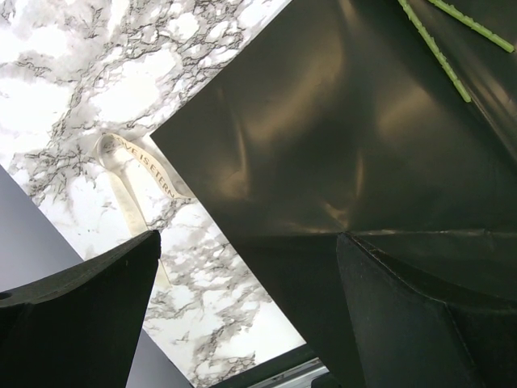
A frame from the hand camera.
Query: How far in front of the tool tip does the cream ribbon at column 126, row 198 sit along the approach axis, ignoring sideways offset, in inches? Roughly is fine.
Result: Measured along the approach axis, the fingertips are short of the cream ribbon at column 126, row 198 by 6 in.
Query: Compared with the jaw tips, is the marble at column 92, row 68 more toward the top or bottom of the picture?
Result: The marble at column 92, row 68 is closer to the top edge than the jaw tips.
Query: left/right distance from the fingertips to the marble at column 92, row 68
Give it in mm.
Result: The lateral offset of the marble at column 92, row 68 from the gripper fingertips is 171 mm to the left.
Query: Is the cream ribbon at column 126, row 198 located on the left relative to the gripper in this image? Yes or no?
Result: Yes
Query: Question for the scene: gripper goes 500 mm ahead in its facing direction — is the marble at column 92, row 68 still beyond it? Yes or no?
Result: No
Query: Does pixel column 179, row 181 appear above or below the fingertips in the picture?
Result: In the picture, pixel column 179, row 181 is above the fingertips.
